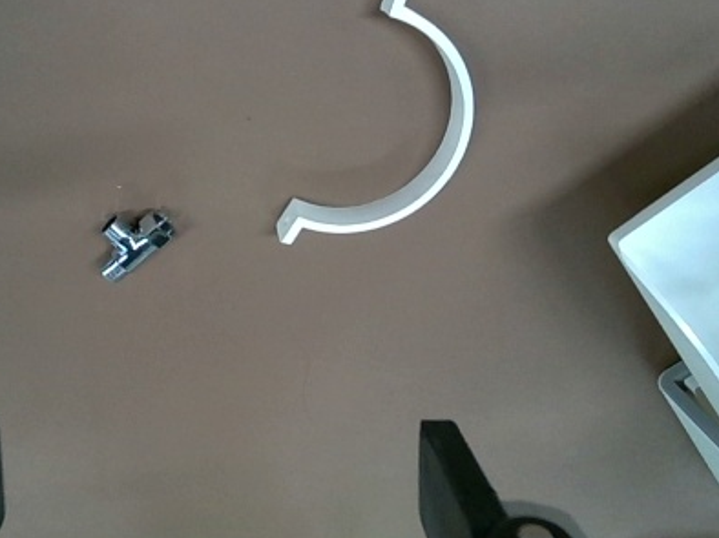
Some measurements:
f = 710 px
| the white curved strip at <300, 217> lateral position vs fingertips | right by 3.8 cm |
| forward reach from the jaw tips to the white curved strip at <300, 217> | 32.7 cm |
